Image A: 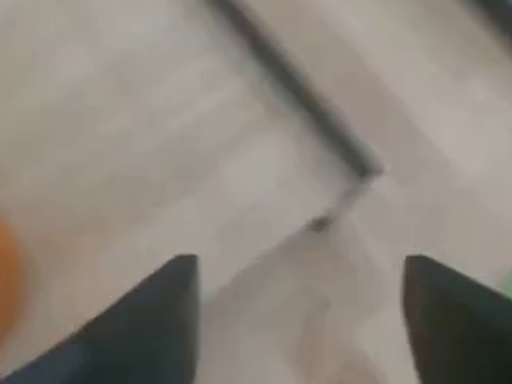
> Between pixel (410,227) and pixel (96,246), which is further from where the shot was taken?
pixel (410,227)
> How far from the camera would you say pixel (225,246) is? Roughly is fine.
~30 cm
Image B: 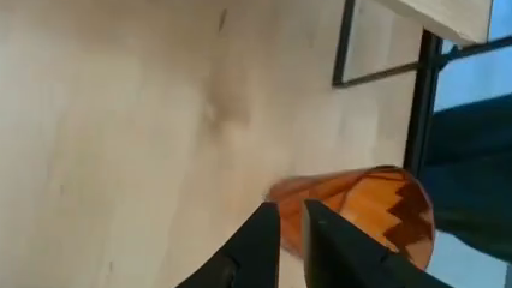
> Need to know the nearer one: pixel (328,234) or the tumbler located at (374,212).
pixel (328,234)
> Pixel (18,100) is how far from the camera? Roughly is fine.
~25 cm
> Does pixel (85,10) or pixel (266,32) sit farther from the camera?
pixel (266,32)
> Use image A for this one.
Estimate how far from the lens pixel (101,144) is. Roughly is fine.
~31 cm
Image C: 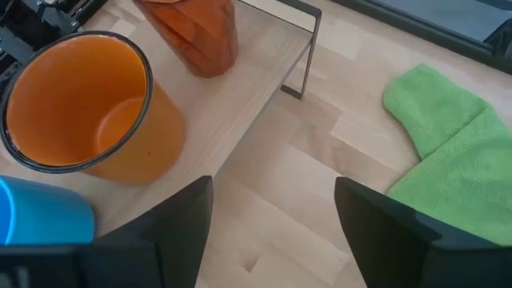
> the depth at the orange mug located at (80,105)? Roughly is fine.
~23 cm
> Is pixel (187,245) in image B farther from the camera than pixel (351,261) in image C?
no
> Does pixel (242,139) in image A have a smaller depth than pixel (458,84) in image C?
yes
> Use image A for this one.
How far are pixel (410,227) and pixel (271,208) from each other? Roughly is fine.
~18 cm
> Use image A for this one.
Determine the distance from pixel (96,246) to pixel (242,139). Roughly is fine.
~9 cm
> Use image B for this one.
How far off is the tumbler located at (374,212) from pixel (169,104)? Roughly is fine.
~17 cm
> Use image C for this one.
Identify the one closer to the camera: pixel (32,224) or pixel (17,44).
pixel (32,224)
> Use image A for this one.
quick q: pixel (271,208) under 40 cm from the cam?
yes
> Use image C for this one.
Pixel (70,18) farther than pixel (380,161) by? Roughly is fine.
~10 cm
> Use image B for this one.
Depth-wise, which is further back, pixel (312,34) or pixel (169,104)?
pixel (312,34)
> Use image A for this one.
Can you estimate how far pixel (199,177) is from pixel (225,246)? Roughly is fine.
~4 cm
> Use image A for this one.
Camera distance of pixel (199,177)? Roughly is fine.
~31 cm
